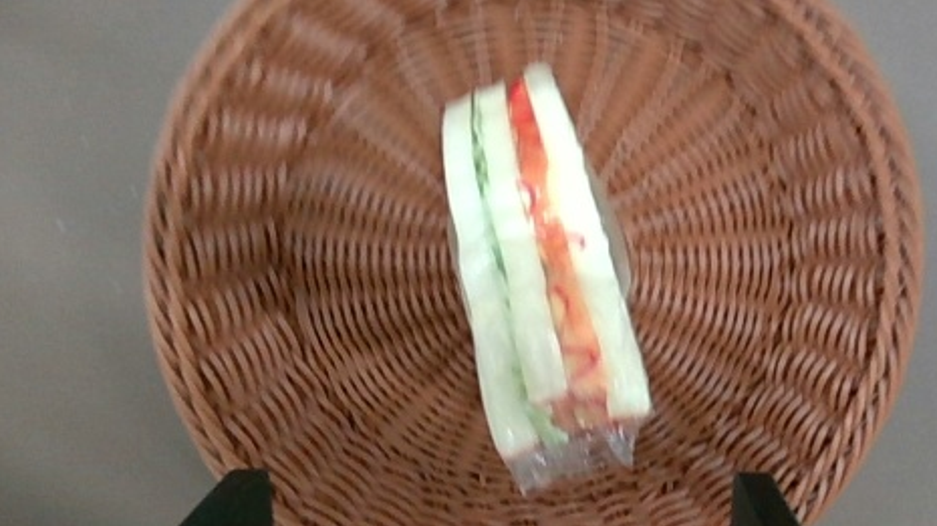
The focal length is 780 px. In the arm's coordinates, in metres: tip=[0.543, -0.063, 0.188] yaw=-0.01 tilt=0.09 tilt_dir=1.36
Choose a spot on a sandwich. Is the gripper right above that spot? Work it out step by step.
Sandwich: at (537, 265)
Where the gripper would land: (519, 395)
Error right in the picture ≈ 0.006 m
Error up in the picture ≈ 0.037 m
Picture right, in the arm's axes = (cos(yaw), sin(yaw)) = (cos(-0.01), sin(-0.01)) = (1.000, -0.010)
Picture up, in the arm's axes = (-sin(yaw), cos(yaw)) = (0.010, 1.000)
Move = error right × picture right + error up × picture up = 0.006 × (1.000, -0.010) + 0.037 × (0.010, 1.000) = (0.006, 0.037) m
Goal = tip + move = (0.543, -0.063) + (0.006, 0.037) = (0.549, -0.026) m
Length of the move = √(0.006² + 0.037²) = 0.037 m
Lined up (within 0.02 m)? 0.037 ≥ 0.02, so no
